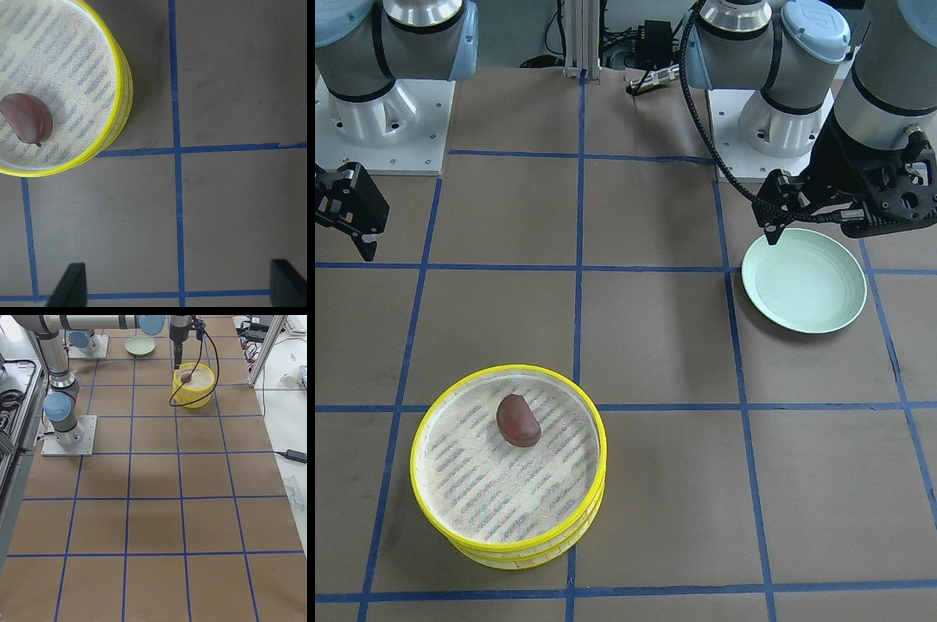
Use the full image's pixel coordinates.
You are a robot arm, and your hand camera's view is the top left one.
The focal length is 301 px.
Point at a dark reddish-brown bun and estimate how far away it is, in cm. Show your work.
Location: (26, 118)
Opposite edges: (11, 128), (46, 105)
Size in the image = √((46 − 11)² + (128 − 105)²) = 42 px
True size ≈ 4.9 cm
Distance = focal length × true size ÷ size in the image = 301 × 4.9 ÷ 42 = 35.1 cm
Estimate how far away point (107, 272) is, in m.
0.493
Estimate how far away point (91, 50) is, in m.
0.360
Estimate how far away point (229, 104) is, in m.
0.450
